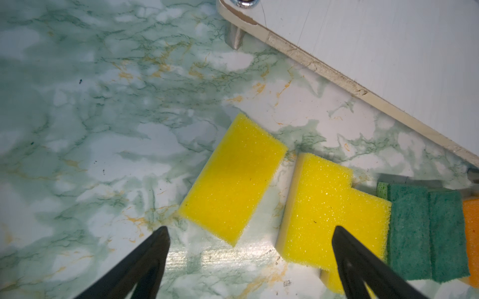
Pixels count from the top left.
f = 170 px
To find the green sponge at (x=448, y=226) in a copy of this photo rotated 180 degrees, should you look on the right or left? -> left
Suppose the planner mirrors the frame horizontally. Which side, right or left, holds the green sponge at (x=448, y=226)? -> left
